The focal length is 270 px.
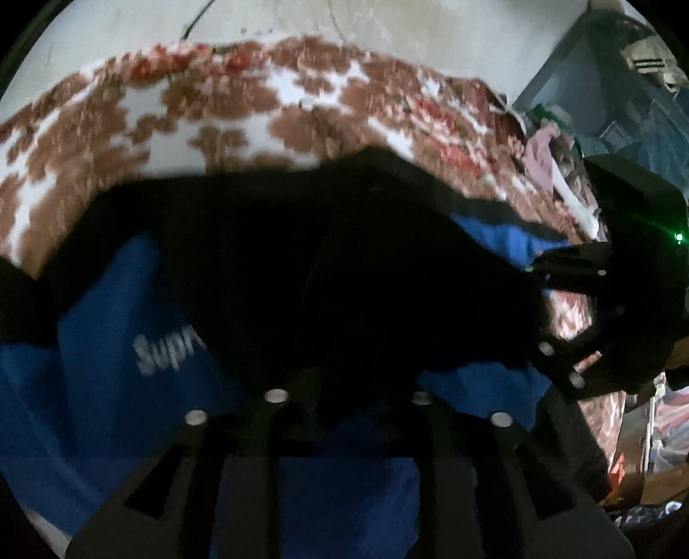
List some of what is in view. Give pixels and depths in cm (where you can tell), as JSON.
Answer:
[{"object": "floral blanket", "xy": [240, 107], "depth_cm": 32.5}, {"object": "garment", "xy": [302, 265]}]

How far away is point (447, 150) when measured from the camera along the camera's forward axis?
1.667ft

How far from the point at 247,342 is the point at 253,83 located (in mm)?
464

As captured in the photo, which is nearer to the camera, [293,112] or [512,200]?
[293,112]

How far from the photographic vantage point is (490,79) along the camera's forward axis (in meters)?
0.72

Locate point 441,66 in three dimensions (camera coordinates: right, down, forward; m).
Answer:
(0.316, -0.744, 0.633)

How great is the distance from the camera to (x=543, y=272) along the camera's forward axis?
16.1 cm

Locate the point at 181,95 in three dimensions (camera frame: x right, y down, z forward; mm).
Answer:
(-269, -304, 278)

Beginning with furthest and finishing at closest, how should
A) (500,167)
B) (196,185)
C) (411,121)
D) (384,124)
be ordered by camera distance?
(500,167) → (411,121) → (384,124) → (196,185)

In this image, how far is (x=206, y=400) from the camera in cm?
14.2

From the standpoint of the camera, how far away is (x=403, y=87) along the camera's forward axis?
0.54 m

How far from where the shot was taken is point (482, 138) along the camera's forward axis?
0.66 meters

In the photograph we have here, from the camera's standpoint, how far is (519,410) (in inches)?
8.77

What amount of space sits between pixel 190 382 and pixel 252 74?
52.8 centimetres

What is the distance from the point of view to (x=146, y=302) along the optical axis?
0.15 metres

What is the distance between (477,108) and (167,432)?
1130 millimetres

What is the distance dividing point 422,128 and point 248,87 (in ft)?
1.28

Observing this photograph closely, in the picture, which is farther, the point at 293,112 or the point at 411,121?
the point at 411,121
